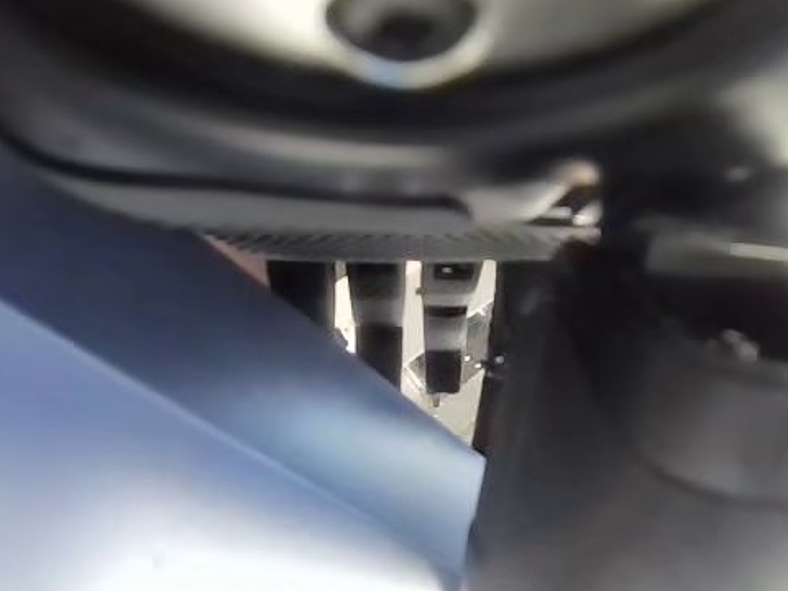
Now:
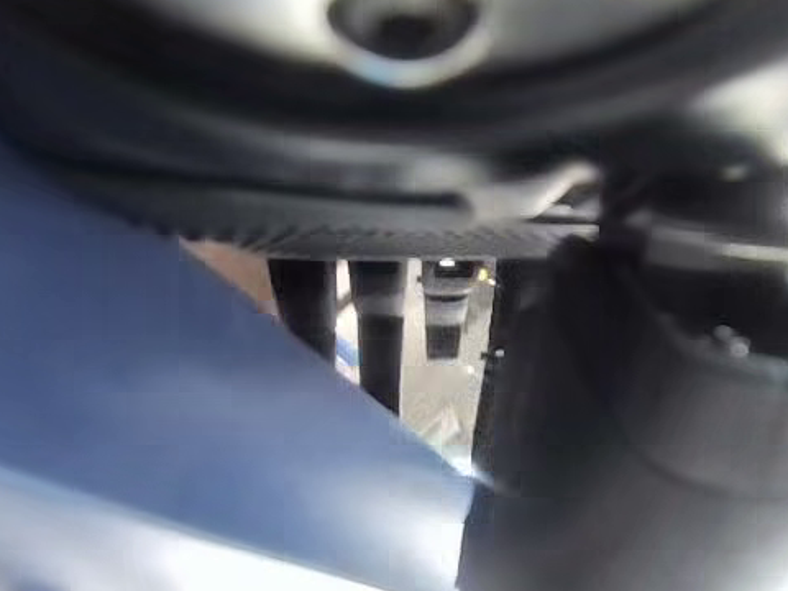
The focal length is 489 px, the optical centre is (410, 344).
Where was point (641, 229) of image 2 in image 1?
on the gripper
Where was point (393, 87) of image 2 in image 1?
moved
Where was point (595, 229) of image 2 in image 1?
on the gripper
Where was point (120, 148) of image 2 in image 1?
on the gripper
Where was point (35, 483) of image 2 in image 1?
out of view
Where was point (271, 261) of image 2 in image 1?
on the gripper
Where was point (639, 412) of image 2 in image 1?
on the gripper
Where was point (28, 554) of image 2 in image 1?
out of view
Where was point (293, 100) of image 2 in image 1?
on the gripper
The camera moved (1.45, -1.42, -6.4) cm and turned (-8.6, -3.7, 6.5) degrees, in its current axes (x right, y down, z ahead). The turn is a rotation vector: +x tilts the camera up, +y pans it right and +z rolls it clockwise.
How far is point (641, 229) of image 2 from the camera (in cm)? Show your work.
Same point in image 1: it moves with the camera, so can't triangulate
Depth by eye ≈ 4.8 cm
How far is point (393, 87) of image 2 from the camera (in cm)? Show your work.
Same point in image 1: it moved, so can't triangulate
Depth by eye ≈ 4.3 cm
